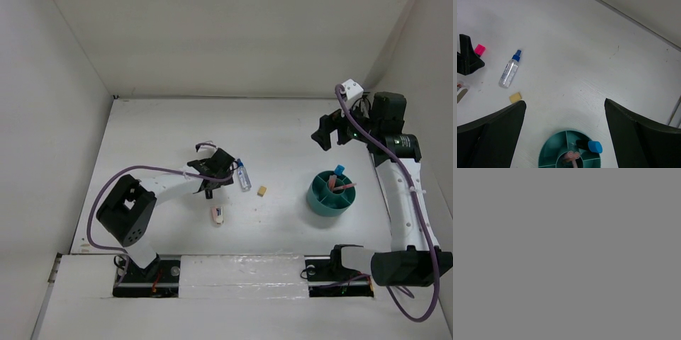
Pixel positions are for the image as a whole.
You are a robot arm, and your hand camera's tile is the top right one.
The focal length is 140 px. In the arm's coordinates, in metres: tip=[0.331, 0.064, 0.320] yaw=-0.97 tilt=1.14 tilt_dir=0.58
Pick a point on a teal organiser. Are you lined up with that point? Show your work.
Teal organiser: at (548, 154)
Spot straight below the gripper: (564, 115)
Error right in the image ≈ -0.045 m
Error up in the image ≈ -0.108 m
Image right, in the arm's axes = (cos(yaw), sin(yaw)) = (cos(-0.97), sin(-0.97)) = (0.565, -0.825)
Image up, in the arm's axes = (-sin(yaw), cos(yaw)) = (0.825, 0.565)
Move = error right * image right + error up * image up = -0.045 * (0.565, -0.825) + (-0.108) * (0.825, 0.565) = (-0.115, -0.024) m
Target = tip + move = (0.331, 0.064) + (-0.115, -0.024) = (0.216, 0.040) m
Length of the move = sqrt((-0.115)^2 + (-0.024)^2) = 0.117 m
Lined up (within 0.02 m)? 0.117 >= 0.02, so no
